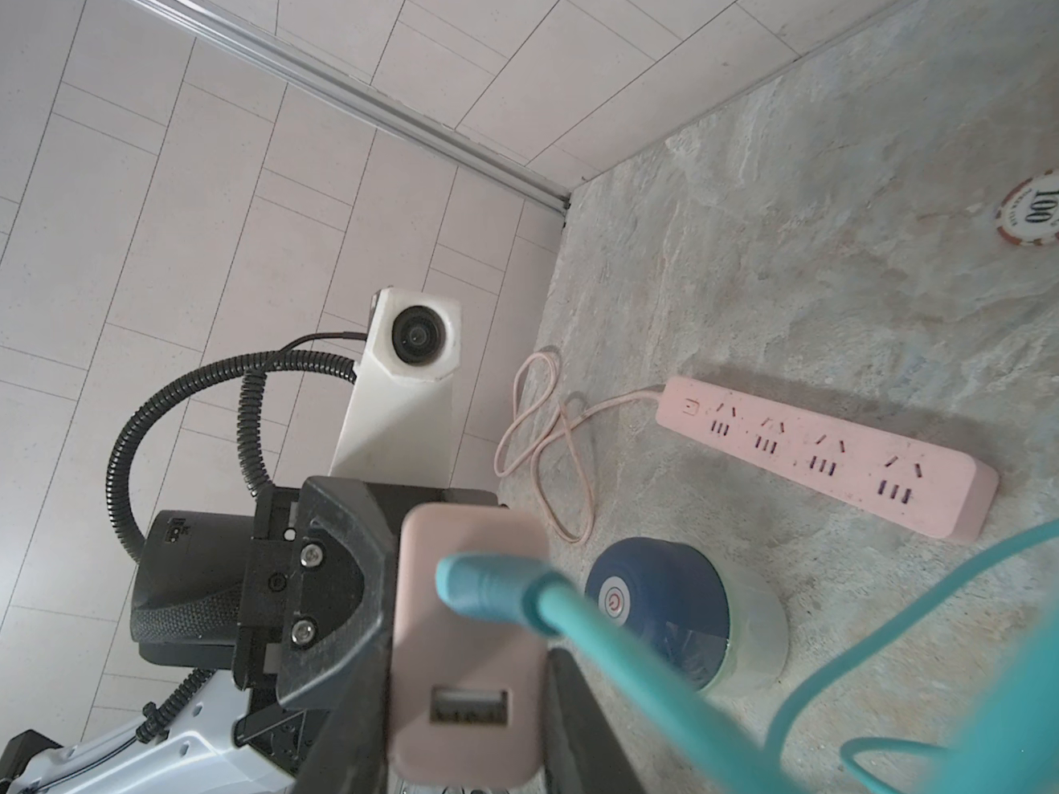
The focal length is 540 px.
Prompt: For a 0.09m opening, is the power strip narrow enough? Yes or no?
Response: yes

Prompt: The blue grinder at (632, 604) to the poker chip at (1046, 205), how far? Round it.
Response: 0.31m

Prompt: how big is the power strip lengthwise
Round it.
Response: 0.24m

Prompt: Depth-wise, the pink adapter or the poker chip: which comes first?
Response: the pink adapter

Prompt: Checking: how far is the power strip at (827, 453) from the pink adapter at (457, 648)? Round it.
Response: 0.34m

